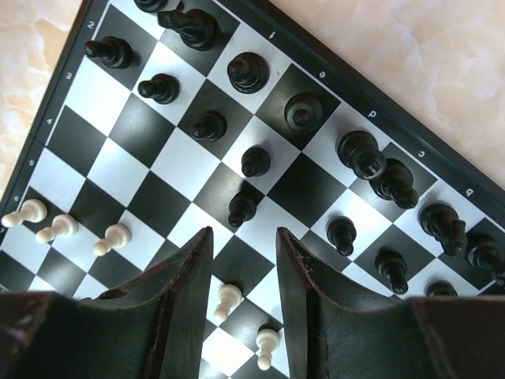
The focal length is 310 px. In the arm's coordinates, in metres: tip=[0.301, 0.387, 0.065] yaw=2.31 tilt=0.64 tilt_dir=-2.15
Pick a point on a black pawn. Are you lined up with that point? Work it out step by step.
Black pawn: pixel (113, 50)
Where the gripper would land if it went straight down: (253, 217)
Error right in the picture ≈ -0.073 m
Error up in the picture ≈ 0.087 m
Picture right, in the arm's axes = (cos(yaw), sin(yaw)) = (cos(2.31), sin(2.31)) = (-0.674, 0.739)
Picture up, in the arm's axes = (-sin(yaw), cos(yaw)) = (-0.739, -0.674)
Move = error right · picture right + error up · picture up = -0.073 · (-0.674, 0.739) + 0.087 · (-0.739, -0.674) = (-0.015, -0.113) m
New position = tip + move = (0.301, 0.387) + (-0.015, -0.113) = (0.286, 0.274) m
Distance to move = √((-0.015)² + (-0.113)²) = 0.114 m
Lined up (within 0.02 m)? 0.114 ≥ 0.02, so no
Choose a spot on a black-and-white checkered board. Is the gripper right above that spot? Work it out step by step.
Black-and-white checkered board: pixel (120, 159)
Where the gripper would land if it went straight down: (253, 217)
Error right in the picture ≈ -0.082 m
Error up in the picture ≈ 0.029 m
Picture right, in the arm's axes = (cos(yaw), sin(yaw)) = (cos(2.31), sin(2.31)) = (-0.674, 0.739)
Picture up, in the arm's axes = (-sin(yaw), cos(yaw)) = (-0.739, -0.674)
Move = error right · picture right + error up · picture up = -0.082 · (-0.674, 0.739) + 0.029 · (-0.739, -0.674) = (0.034, -0.080) m
New position = tip + move = (0.301, 0.387) + (0.034, -0.080) = (0.335, 0.307) m
Distance to move = √(0.034² + (-0.080)²) = 0.087 m
Lined up (within 0.02 m)? 0.087 ≥ 0.02, so no
